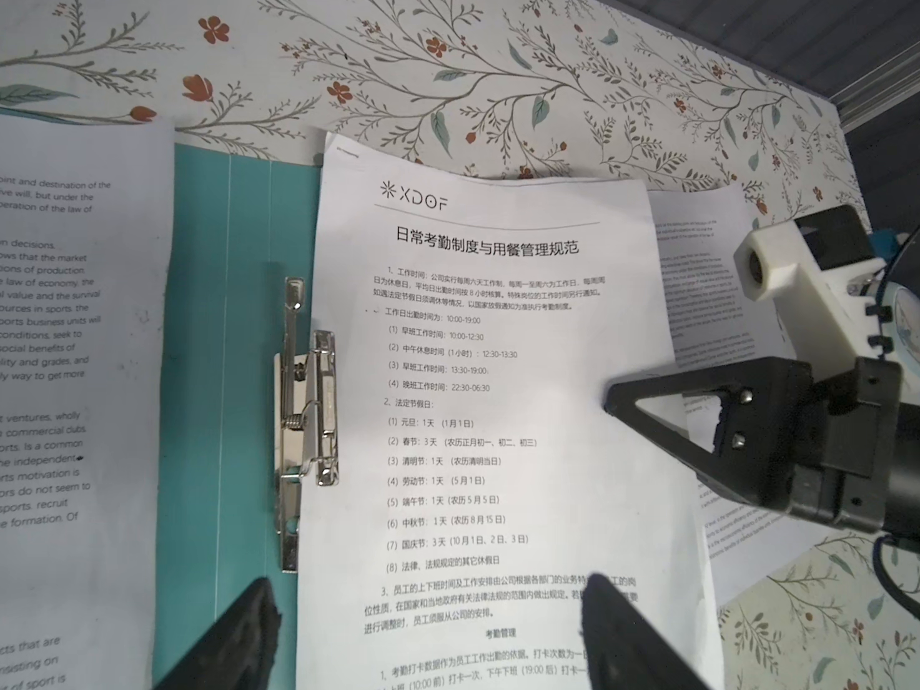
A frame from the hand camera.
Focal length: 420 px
Are both of these false from the camera's view: 'the metal clip is right of the gripper' and 'the gripper is left of the metal clip'? -> yes
Which sideways direction, left or right, would not bring the gripper nearer to the metal clip as the camera sees it? -> right
